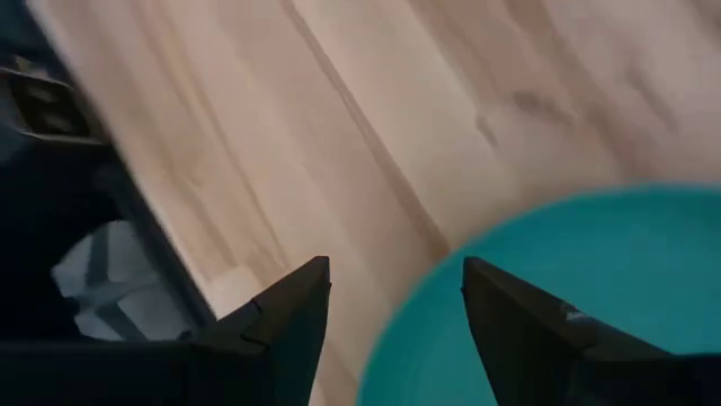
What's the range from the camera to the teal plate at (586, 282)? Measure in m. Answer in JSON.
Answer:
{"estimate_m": 0.177}
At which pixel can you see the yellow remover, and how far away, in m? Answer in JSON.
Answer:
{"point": null, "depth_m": null}
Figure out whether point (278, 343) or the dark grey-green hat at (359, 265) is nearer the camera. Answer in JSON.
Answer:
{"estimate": null}
